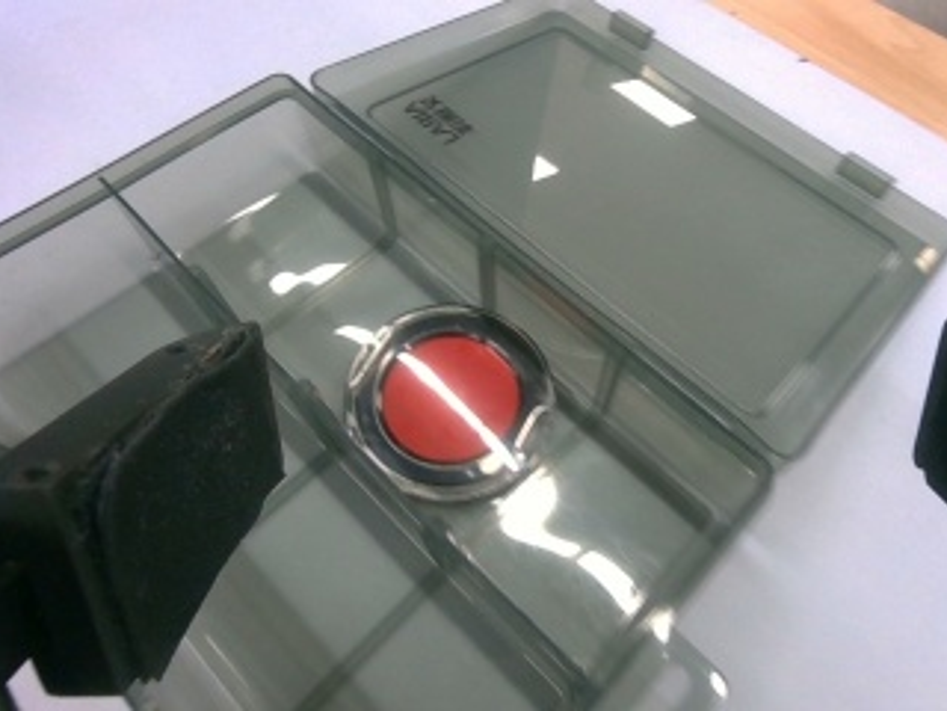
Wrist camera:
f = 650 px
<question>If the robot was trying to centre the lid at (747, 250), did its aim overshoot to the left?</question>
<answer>Yes.</answer>
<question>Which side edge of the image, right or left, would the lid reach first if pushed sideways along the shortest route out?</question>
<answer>Right.</answer>
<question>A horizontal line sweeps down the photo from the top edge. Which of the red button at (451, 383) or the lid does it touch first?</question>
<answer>The lid.</answer>
